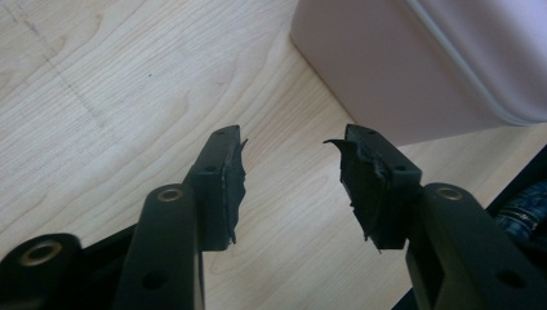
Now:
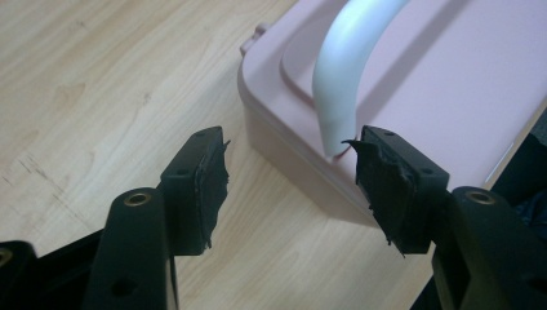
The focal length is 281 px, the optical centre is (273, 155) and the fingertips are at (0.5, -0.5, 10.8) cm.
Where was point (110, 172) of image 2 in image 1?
[118, 43]
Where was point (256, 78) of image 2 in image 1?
out of view
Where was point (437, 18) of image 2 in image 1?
out of view
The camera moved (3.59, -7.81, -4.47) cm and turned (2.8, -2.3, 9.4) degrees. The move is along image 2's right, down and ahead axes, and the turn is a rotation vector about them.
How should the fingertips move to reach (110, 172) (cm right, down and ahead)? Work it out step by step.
In image 1: (118, 43)
Lens distortion: small
Without the rotation = (118, 43) rotated by (-2.8, 2.3, -9.4) degrees = (120, 86)
Shift in y = 86 − 172 = -86 px
Pixels from centre = 86 − 155 = -69 px
Depth = (focal length × move down − pixels from centre × move ahead) / shift = (281 × (-7.81) − (-69) × (-4.47)) / (-86) = (-2194.61 − 308.43) / (-86) = -2503.04 / (-86) = 29.1 cm
Right of the camera ≈ -17.1 cm
Down from the camera ≈ 1.8 cm
Offset = (right, down, depth) − fingertips = (-17.1, 1.8, 29.1) − (0.5, -0.5, 10.8) = (-17.6, 2.3, 18.3) cm
If I closed now, would that point be between the fingertips? no
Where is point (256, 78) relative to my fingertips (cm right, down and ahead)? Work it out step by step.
In image 1: out of view, so can't triangulate
Estimated depth ≈ 18.3 cm
Right of the camera = (x − centre x) × depth / focal length = (256 − 273) × 18.3 / 281 = -1.1 cm
Down from the camera = (y − centre y) × depth / focal length = (78 − 155) × 18.3 / 281 = -5.0 cm
Offset = (right, down, depth) − fingertips = (-1.1, -5.0, 18.3) − (0.5, -0.5, 10.8) = (-1.6, -4.5, 7.5) cm
If I closed now, would that point be between the fingertips? no
